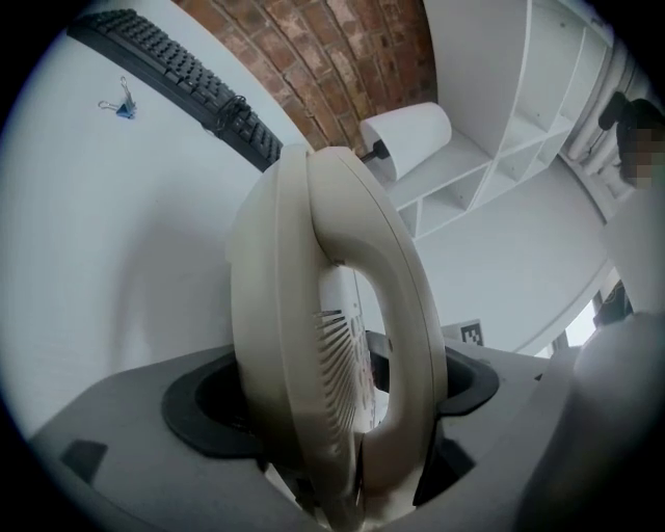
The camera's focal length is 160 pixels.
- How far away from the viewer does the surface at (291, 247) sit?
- around 6.1 cm
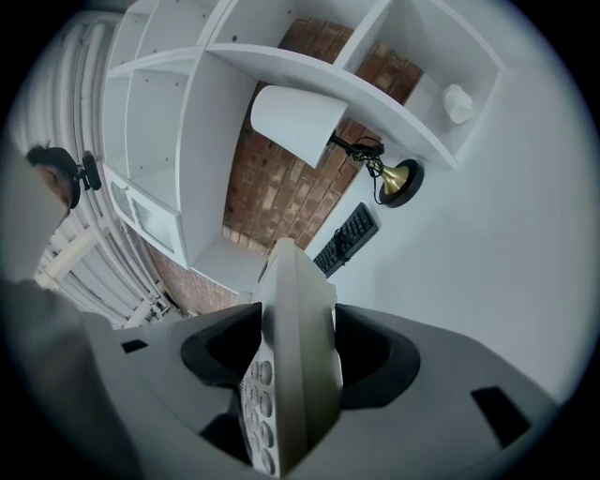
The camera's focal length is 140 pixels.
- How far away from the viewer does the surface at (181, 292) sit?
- around 189.0 cm
